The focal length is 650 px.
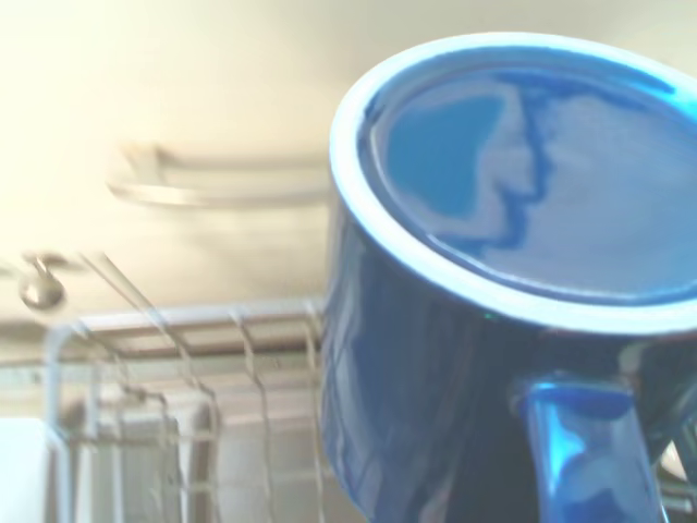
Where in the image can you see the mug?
[436, 360]

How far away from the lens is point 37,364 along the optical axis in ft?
2.19

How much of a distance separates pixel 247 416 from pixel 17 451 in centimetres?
21.6

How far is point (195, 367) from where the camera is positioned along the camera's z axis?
2.255ft

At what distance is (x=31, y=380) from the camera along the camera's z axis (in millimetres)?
657

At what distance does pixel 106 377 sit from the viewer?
0.65 meters

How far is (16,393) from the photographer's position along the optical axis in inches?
25.60

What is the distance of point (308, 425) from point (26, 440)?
27.4cm

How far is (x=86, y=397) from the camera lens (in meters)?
0.62

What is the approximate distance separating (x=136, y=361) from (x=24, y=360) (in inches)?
4.22

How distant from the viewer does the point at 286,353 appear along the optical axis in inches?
29.32

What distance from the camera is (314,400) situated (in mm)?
722

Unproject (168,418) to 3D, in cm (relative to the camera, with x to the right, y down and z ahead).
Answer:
(-18.4, 14.9, 63.7)

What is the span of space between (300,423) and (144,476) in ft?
0.57

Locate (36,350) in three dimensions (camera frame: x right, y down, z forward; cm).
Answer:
(-32.6, 8.6, 67.0)
